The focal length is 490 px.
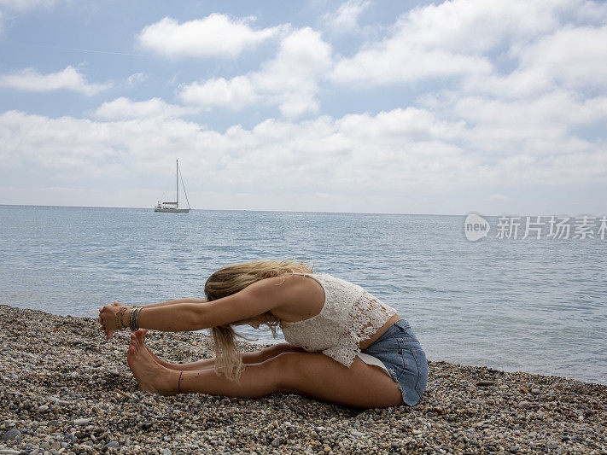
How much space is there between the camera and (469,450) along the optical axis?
283 cm

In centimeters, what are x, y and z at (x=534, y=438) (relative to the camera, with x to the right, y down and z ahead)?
(142, 130, 303)

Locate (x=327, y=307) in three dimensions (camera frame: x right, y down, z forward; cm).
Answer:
(16, 53, 328)

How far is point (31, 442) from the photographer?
2537 millimetres

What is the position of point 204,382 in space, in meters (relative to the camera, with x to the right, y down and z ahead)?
(-0.70, 1.10, 3.52)

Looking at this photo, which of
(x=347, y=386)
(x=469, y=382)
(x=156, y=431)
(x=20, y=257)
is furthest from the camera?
(x=20, y=257)

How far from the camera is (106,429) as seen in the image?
109 inches

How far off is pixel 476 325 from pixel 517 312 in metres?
1.80

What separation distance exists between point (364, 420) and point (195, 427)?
1.10m

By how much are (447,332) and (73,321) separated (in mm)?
5307

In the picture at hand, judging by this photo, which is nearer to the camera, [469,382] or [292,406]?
[292,406]

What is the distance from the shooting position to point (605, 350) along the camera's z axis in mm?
6721

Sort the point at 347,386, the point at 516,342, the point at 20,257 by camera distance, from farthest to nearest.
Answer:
the point at 20,257 → the point at 516,342 → the point at 347,386

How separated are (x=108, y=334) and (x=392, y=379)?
6.43 ft

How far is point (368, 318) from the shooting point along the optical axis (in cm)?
342

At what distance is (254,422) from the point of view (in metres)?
3.07

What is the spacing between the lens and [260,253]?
23.3 metres

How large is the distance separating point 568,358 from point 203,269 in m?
11.4

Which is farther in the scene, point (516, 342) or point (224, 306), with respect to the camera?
point (516, 342)

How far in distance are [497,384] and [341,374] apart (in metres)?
1.93

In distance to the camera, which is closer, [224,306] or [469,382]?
[224,306]

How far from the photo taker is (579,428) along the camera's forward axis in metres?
3.24

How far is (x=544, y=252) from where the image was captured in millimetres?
28621
